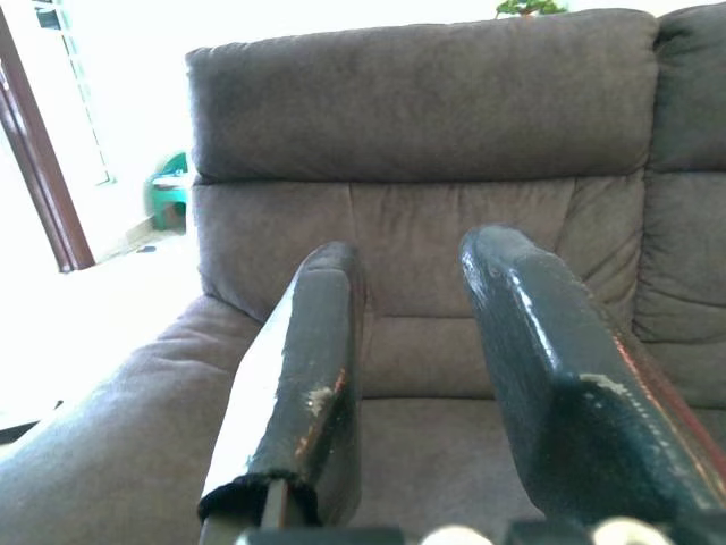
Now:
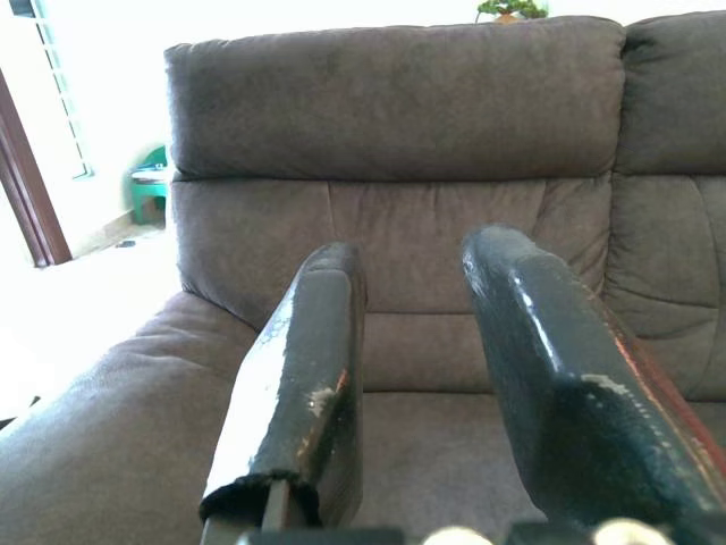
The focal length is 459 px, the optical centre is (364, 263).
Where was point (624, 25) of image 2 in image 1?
[657, 16]
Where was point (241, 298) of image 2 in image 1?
[261, 301]
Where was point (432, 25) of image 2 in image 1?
[454, 22]
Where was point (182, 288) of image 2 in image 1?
[202, 292]
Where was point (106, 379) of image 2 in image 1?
[127, 384]
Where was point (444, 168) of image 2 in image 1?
[468, 168]
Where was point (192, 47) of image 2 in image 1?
[212, 50]
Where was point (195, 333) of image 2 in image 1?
[216, 337]
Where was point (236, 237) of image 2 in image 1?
[256, 240]
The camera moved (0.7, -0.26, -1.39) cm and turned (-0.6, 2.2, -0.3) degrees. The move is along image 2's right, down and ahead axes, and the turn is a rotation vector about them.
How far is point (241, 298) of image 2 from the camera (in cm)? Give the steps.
In image 1: (261, 301)
Lens distortion: small
Without the rotation = (261, 301) rotated by (0.6, -2.2, 0.3) degrees = (242, 296)
Parallax in y = 296 − 298 = -2 px, too small to triangulate
Depth by eye ≈ 68.3 cm
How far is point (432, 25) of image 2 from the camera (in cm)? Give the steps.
In image 1: (454, 22)
Lens distortion: small
Without the rotation = (454, 22) rotated by (0.6, -2.2, 0.3) degrees = (438, 18)
Parallax in y = 18 − 25 = -7 px, too small to triangulate
Depth by eye ≈ 63.4 cm
